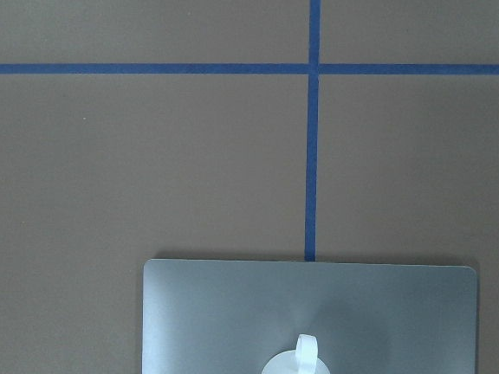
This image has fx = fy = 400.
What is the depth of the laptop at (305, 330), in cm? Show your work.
Actual size ~ 30.5 cm
Edge pixels: (142, 330), (476, 330)
Apparent size = 476 - 142 = 334 px
Depth = focal length * actual size / apparent size = 400 * 30.5 / 334 = 36.5 cm
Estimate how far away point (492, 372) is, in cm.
36.8
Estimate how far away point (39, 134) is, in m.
0.395
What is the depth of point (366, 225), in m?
0.375
